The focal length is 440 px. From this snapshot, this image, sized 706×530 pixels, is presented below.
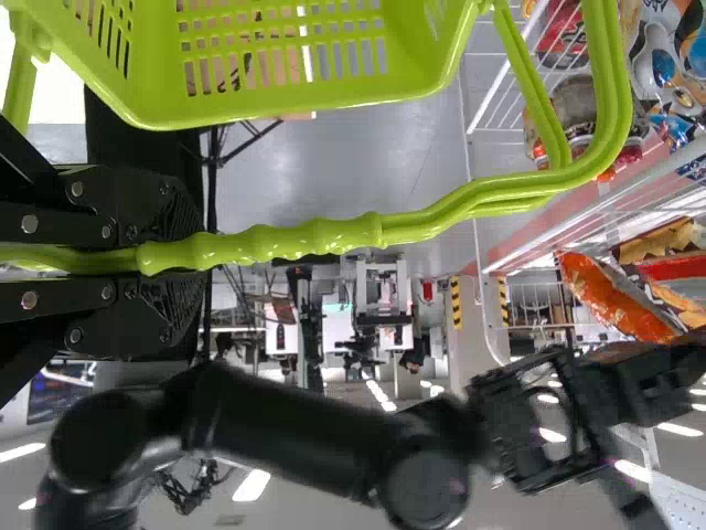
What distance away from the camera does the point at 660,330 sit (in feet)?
1.89

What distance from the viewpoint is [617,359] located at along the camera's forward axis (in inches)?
13.58

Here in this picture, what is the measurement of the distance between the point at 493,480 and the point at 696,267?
1.147ft

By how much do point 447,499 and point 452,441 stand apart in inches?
1.62

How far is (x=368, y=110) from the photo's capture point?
1993 millimetres

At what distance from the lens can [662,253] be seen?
0.51 meters

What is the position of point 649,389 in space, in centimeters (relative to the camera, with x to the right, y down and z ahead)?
(22.8, 9.9, 32.9)

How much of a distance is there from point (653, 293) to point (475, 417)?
36.6cm

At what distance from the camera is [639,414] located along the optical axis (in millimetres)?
328

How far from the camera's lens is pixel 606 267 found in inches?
24.25

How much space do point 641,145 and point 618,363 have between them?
0.46m

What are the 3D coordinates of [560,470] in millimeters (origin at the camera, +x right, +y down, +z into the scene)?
(167, 168, 344)

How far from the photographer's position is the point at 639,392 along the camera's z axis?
331mm

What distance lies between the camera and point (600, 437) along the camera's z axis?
339 mm

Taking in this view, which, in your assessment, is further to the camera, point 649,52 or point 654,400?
point 649,52

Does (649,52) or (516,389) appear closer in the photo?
(516,389)

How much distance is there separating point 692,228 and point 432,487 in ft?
1.37

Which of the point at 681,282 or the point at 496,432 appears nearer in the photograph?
the point at 496,432

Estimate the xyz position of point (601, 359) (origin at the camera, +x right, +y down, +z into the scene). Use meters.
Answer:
(0.206, 0.082, 0.355)

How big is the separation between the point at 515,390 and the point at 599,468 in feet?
0.28

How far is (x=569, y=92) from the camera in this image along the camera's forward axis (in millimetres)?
653
